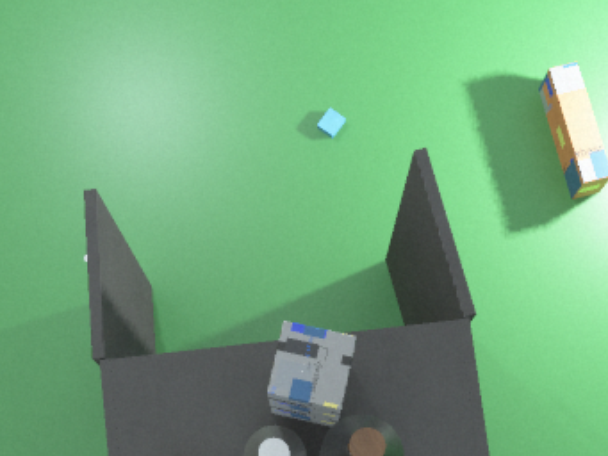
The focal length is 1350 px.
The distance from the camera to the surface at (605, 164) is 1.99 meters.
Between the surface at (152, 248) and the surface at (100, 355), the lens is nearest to the surface at (100, 355).
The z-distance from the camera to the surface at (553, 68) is 2.02 meters.
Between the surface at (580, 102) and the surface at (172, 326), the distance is 0.67 meters.
